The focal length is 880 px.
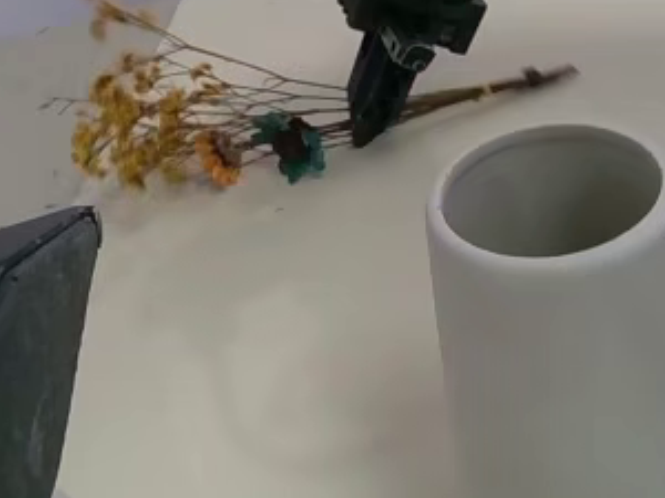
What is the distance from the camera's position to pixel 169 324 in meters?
0.399

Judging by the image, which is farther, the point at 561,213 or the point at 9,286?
the point at 561,213

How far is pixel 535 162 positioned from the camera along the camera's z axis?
0.712ft

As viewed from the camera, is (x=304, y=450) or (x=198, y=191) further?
(x=198, y=191)

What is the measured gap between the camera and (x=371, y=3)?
16.39 inches

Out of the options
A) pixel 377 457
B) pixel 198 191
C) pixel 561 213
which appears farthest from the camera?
pixel 198 191

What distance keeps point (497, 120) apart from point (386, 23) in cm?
8.4

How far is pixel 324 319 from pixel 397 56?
146 mm

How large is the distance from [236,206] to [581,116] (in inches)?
7.29

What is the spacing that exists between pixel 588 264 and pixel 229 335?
8.97 inches

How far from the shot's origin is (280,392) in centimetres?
34.9

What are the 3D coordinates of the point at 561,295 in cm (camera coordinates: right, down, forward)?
(4.7, 0.9, 18.4)

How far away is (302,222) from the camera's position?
43.4 cm

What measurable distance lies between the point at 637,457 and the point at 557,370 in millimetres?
32

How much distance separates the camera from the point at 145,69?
46.8 centimetres

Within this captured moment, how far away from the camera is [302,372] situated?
0.354 meters

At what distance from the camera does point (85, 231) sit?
9.7cm

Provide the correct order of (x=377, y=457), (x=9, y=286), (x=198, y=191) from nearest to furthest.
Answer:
(x=9, y=286), (x=377, y=457), (x=198, y=191)

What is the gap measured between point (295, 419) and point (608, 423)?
0.157 meters

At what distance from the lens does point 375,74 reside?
0.452 meters

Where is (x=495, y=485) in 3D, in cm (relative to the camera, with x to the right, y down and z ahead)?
(4.0, 5.8, 22.3)

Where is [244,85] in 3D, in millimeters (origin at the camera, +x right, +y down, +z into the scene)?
(-58, -108, 566)

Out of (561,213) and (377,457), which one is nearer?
(561,213)
